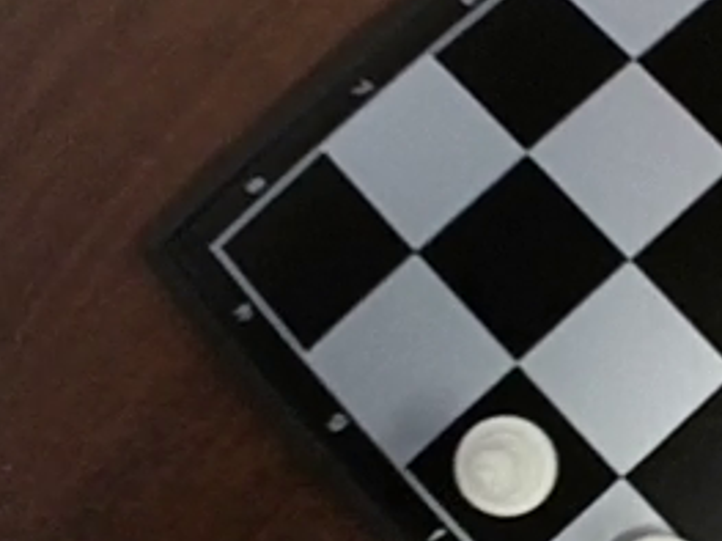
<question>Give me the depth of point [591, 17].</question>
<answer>Close to 0.195 meters.</answer>
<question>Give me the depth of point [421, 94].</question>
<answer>Close to 0.201 meters.</answer>
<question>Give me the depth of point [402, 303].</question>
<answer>Close to 0.193 meters.</answer>
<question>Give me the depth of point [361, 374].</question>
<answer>Close to 0.193 meters.</answer>
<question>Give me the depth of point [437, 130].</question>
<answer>Close to 0.198 meters.</answer>
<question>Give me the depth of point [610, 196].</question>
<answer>Close to 0.187 meters.</answer>
